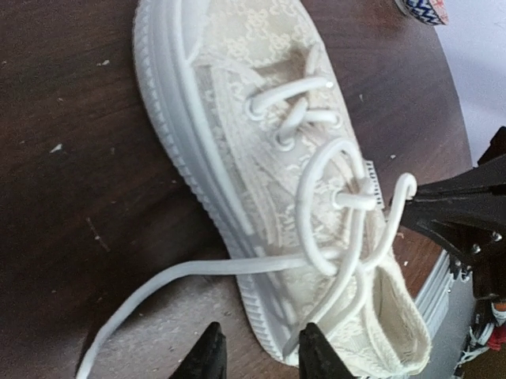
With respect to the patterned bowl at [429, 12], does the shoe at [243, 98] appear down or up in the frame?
down
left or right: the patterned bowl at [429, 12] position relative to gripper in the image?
right
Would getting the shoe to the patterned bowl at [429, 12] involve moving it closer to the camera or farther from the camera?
farther
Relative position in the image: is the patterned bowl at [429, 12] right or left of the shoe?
right
